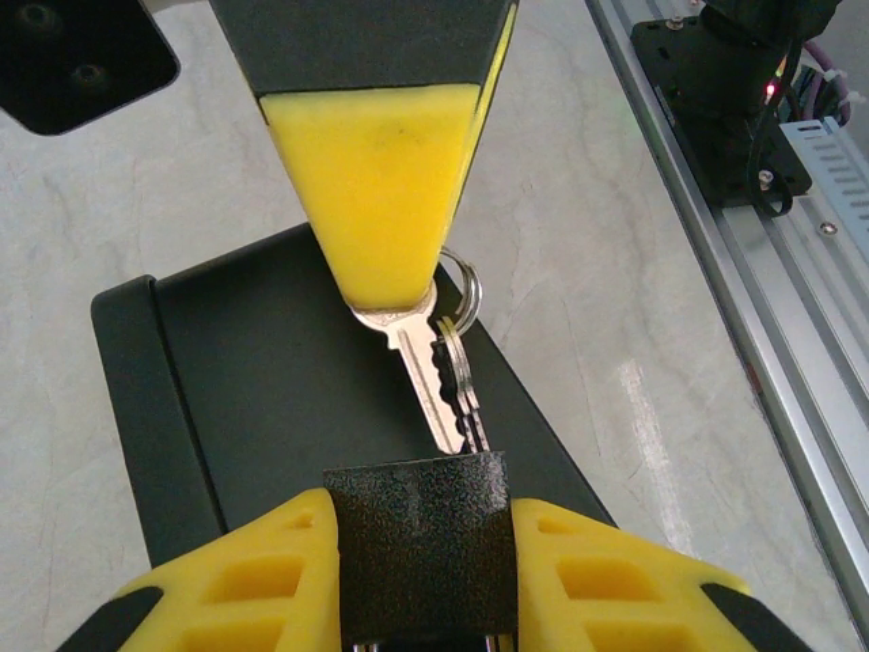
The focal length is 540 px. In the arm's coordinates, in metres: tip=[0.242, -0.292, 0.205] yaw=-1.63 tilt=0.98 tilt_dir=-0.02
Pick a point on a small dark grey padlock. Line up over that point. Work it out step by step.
Small dark grey padlock: at (421, 544)
Going straight down, the gripper lands at: (431, 529)
Gap right in the image ≈ -0.001 m
Gap up in the image ≈ -0.003 m
Image right, in the arm's axes = (cos(yaw), sin(yaw)) = (cos(-1.63), sin(-1.63)) = (-0.059, -0.998)
Image up, in the arm's axes = (-sin(yaw), cos(yaw)) = (0.998, -0.059)
Move = gap right × image right + gap up × image up = -0.001 × (-0.059, -0.998) + (-0.003) × (0.998, -0.059) = (-0.003, 0.001) m
Target = tip + move = (0.242, -0.292) + (-0.003, 0.001) = (0.239, -0.291) m
Length of the move = √((-0.003)² + 0.001²) = 0.003 m
Already lined up (within 0.02 m)? 0.003 < 0.02, so yes
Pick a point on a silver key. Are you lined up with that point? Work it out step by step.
Silver key: at (424, 379)
Going straight down, the gripper lands at: (431, 529)
Gap right in the image ≈ 0.001 m
Gap up in the image ≈ 0.024 m
Image right, in the arm's axes = (cos(yaw), sin(yaw)) = (cos(-1.63), sin(-1.63)) = (-0.059, -0.998)
Image up, in the arm's axes = (-sin(yaw), cos(yaw)) = (0.998, -0.059)
Move = gap right × image right + gap up × image up = 0.001 × (-0.059, -0.998) + 0.024 × (0.998, -0.059) = (0.024, -0.002) m
Target = tip + move = (0.242, -0.292) + (0.024, -0.002) = (0.266, -0.294) m
Length of the move = √(0.024² + (-0.002)²) = 0.024 m
Lined up (within 0.02 m)? 0.024 ≥ 0.02, so no
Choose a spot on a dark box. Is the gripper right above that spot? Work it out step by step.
Dark box: at (257, 408)
Going straight down, the gripper lands at: (431, 529)
Gap right in the image ≈ -0.039 m
Gap up in the image ≈ 0.029 m
Image right, in the arm's axes = (cos(yaw), sin(yaw)) = (cos(-1.63), sin(-1.63)) = (-0.059, -0.998)
Image up, in the arm's axes = (-sin(yaw), cos(yaw)) = (0.998, -0.059)
Move = gap right × image right + gap up × image up = -0.039 × (-0.059, -0.998) + 0.029 × (0.998, -0.059) = (0.031, 0.037) m
Target = tip + move = (0.242, -0.292) + (0.031, 0.037) = (0.273, -0.255) m
Length of the move = √(0.031² + 0.037²) = 0.048 m
Lined up (within 0.02 m)? 0.048 ≥ 0.02, so no
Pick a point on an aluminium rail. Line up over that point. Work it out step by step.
Aluminium rail: at (759, 270)
Going straight down, the gripper lands at: (431, 529)
Gap right in the image ≈ 0.200 m
Gap up in the image ≈ 0.181 m
Image right, in the arm's axes = (cos(yaw), sin(yaw)) = (cos(-1.63), sin(-1.63)) = (-0.059, -0.998)
Image up, in the arm's axes = (-sin(yaw), cos(yaw)) = (0.998, -0.059)
Move = gap right × image right + gap up × image up = 0.200 × (-0.059, -0.998) + 0.181 × (0.998, -0.059) = (0.169, -0.210) m
Target = tip + move = (0.242, -0.292) + (0.169, -0.210) = (0.411, -0.502) m
Length of the move = √(0.169² + (-0.210)²) = 0.270 m
Already lined up (within 0.02 m)? 0.270 ≥ 0.02, so no
